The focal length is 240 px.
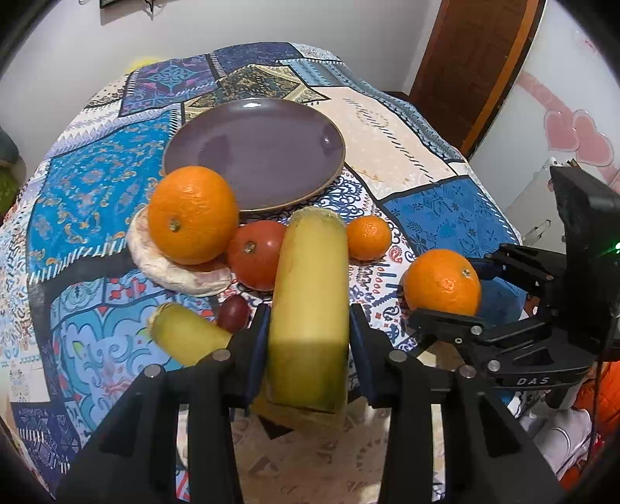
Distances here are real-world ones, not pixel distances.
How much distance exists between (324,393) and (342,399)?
0.012 metres

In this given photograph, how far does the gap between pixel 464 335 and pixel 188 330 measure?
0.161 meters

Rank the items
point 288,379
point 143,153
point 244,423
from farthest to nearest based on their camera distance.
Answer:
point 143,153 > point 244,423 > point 288,379

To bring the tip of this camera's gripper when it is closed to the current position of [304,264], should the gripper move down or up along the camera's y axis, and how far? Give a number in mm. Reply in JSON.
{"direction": "up", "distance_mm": 29}

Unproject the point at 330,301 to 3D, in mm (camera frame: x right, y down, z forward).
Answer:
(8, 21, 99)

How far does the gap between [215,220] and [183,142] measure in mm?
159

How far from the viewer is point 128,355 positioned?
0.117 m

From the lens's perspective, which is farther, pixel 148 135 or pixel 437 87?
pixel 437 87

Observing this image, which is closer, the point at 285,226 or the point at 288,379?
the point at 288,379

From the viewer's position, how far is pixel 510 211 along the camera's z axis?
31.24 inches

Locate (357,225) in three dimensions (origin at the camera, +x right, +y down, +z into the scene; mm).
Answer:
(35, -19, 172)

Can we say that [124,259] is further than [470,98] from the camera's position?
No

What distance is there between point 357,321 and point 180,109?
40.8cm

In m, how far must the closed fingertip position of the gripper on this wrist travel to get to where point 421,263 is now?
0.085

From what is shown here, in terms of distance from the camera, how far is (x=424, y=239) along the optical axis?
21.4cm

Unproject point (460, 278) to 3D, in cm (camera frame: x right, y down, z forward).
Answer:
(10.1, 1.9, 13.6)

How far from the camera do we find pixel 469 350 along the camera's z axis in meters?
0.105

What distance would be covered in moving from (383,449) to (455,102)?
7.048ft

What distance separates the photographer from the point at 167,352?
118 millimetres

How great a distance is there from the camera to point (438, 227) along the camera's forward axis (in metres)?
0.229

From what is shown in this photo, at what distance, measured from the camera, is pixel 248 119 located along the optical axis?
0.258 metres

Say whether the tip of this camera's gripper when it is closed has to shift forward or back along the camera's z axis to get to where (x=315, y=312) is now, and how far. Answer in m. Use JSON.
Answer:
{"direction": "back", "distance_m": 0.036}

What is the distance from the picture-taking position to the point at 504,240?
0.785ft

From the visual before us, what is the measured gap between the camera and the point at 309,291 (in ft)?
0.323

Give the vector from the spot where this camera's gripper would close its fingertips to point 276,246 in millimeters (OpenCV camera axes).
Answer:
(-20, -37, 13)

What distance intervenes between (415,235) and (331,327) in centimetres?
15.8

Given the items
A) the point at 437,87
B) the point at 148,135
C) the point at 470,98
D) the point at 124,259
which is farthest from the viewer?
the point at 437,87
